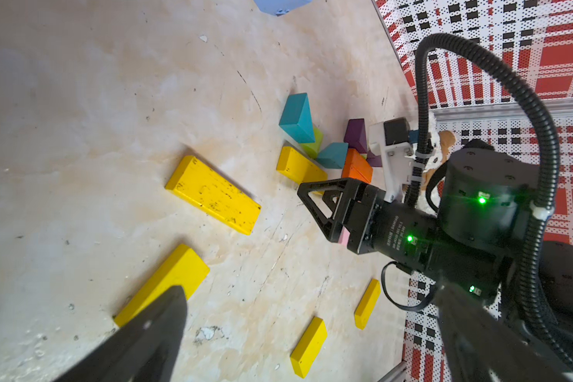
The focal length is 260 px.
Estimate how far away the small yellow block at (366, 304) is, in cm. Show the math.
True span ≈ 9.2 cm
Edge pixels: (357, 326), (377, 280)
Span in pixels = √((377 − 357)² + (326 − 280)²) = 50 px
Distance = focal length × true span / span in pixels = 260 × 9.2 / 50 = 47.8 cm
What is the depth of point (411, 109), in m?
0.784
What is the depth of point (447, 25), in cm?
62.6
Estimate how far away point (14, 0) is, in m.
0.140
